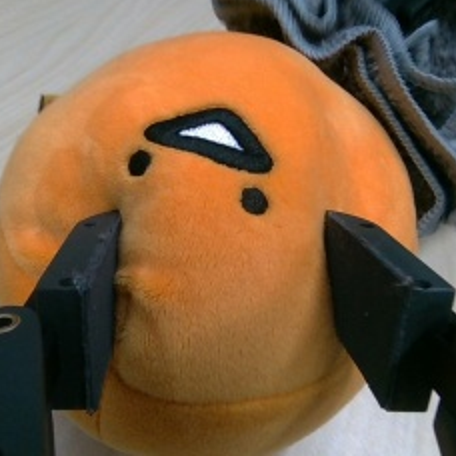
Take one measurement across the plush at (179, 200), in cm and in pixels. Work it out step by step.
Physical span ≈ 10.0 cm
Endpoints: (96, 70), (323, 423)
Apparent span = √((323 − 96)² + (423 − 70)²) = 420 px
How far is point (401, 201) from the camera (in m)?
0.107
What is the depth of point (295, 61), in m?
0.111
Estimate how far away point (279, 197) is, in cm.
9.0
